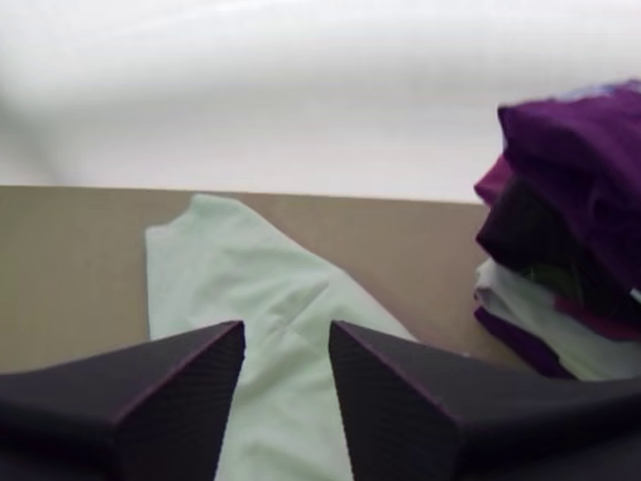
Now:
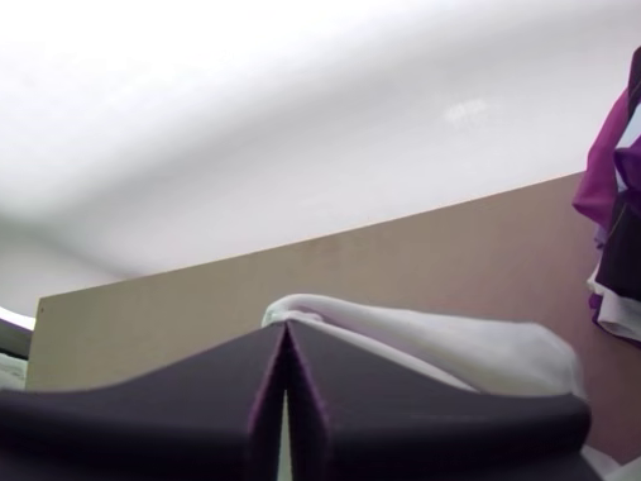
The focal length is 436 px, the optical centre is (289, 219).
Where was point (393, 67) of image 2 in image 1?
[368, 70]
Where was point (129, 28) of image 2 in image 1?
out of view
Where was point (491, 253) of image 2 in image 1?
[399, 240]
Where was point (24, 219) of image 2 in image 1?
[18, 103]
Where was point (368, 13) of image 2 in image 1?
[363, 18]
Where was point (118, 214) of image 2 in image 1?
[99, 127]
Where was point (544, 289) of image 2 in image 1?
[437, 279]
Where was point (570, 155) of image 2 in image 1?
hidden
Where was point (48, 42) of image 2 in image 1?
out of view
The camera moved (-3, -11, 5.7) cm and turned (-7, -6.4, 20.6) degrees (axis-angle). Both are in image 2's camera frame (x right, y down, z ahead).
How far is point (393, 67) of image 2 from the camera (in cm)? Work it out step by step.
In image 1: (368, 70)
Lens distortion: too large to triangulate
Depth by eye ~ 36.2 cm
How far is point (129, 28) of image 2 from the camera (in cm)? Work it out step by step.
In image 1: out of view, so can't triangulate
Depth by eye ~ 32.0 cm
